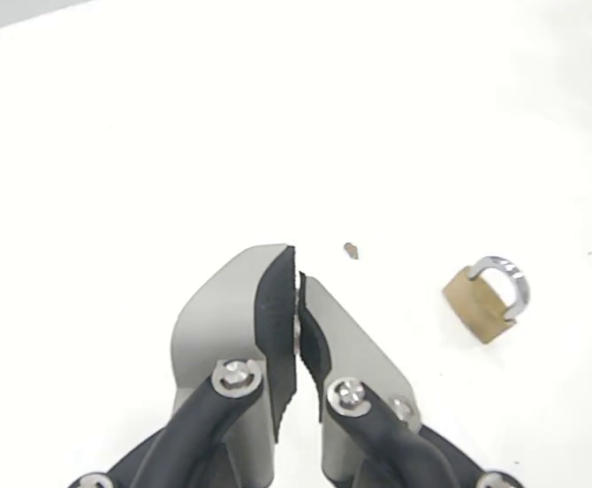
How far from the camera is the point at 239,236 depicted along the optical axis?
291 mm

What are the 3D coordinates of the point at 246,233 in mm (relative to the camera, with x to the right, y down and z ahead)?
(-34, -7, 293)

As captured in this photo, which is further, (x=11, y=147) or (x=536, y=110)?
(x=536, y=110)

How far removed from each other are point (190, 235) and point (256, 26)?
0.756 feet

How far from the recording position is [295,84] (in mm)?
371

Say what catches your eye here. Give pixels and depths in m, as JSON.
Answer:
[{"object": "lock", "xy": [478, 315], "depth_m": 0.251}, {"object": "desk", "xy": [127, 124], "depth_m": 0.338}]

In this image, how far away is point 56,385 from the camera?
235 mm

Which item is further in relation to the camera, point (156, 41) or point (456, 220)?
point (156, 41)

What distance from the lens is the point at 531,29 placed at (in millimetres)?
433

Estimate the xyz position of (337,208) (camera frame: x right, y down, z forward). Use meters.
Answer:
(0.030, -0.025, 0.309)

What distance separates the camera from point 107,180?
31.0 cm

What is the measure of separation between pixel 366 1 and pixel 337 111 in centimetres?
15.8

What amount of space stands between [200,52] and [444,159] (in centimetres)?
22.9

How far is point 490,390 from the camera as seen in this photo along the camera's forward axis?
24.6 cm

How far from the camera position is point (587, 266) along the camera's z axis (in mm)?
296

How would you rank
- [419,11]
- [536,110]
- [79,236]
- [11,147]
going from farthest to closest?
1. [419,11]
2. [536,110]
3. [11,147]
4. [79,236]

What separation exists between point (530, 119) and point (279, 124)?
219 mm

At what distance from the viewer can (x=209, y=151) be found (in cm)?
32.8
